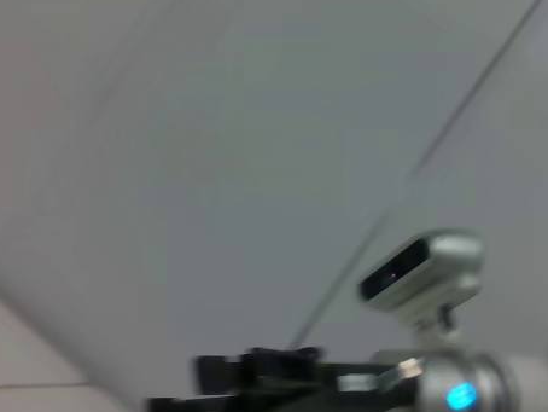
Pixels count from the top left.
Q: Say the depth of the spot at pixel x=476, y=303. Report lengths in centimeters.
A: 80.5 cm from the camera.
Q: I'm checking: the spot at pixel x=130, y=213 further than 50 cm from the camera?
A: Yes
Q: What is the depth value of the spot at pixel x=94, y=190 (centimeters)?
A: About 90.3 cm.
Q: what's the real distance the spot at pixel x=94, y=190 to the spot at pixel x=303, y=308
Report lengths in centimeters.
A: It comes to 29.7 cm.
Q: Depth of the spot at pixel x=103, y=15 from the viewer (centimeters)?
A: That's 93.8 cm.
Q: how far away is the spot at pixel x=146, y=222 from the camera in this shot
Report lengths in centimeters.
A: Roughly 88.5 cm from the viewpoint.
